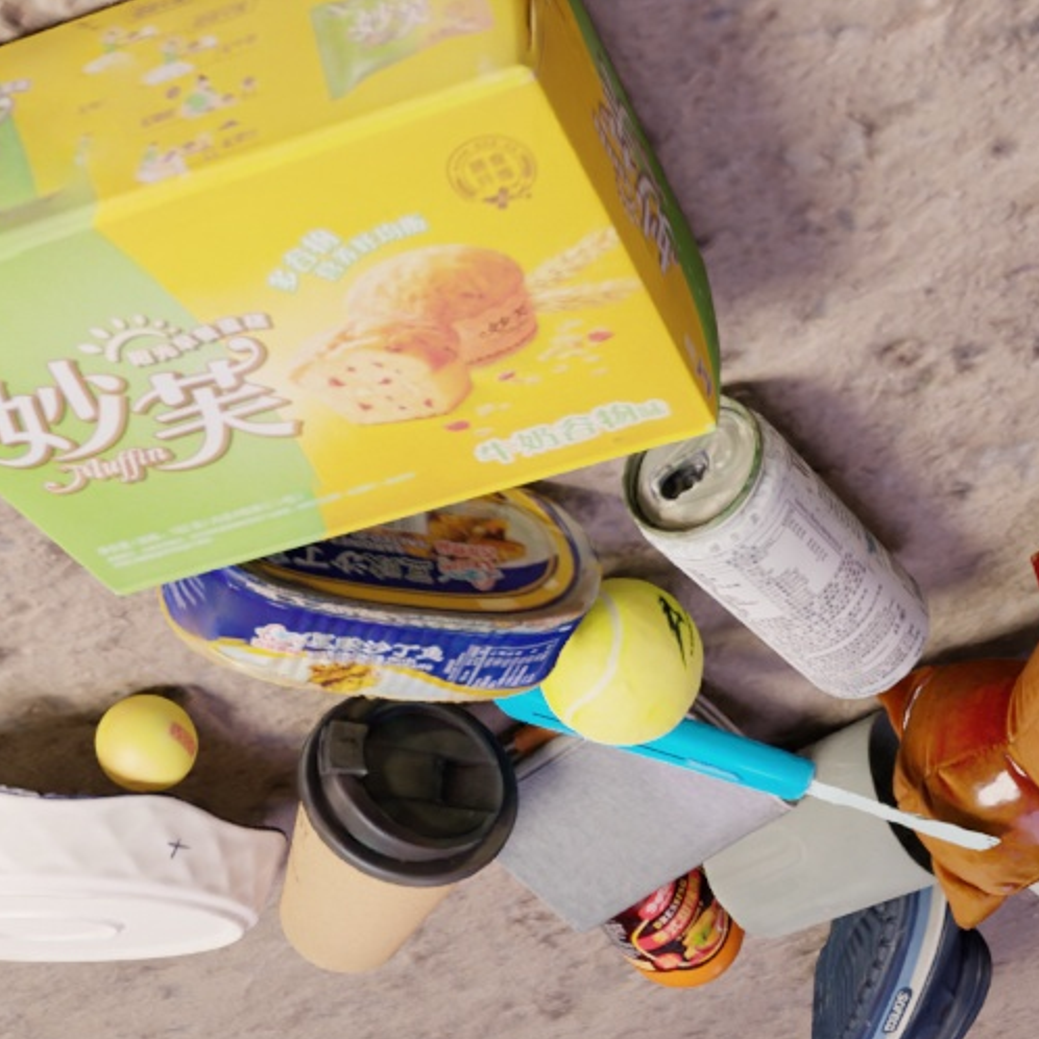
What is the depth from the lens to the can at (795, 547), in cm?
70.6
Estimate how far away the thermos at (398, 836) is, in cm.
83.2
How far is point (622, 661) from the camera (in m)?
0.720
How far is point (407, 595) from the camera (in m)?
0.648
